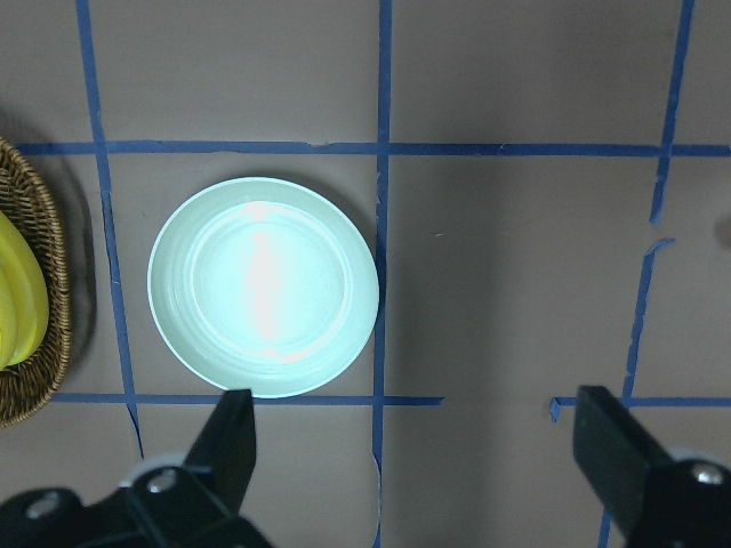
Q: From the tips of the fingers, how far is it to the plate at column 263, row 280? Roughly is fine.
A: 0.33 m
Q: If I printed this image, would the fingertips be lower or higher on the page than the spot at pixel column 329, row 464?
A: higher
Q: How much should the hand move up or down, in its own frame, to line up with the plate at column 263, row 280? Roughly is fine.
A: 0.03 m down
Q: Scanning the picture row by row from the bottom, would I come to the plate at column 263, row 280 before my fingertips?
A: no
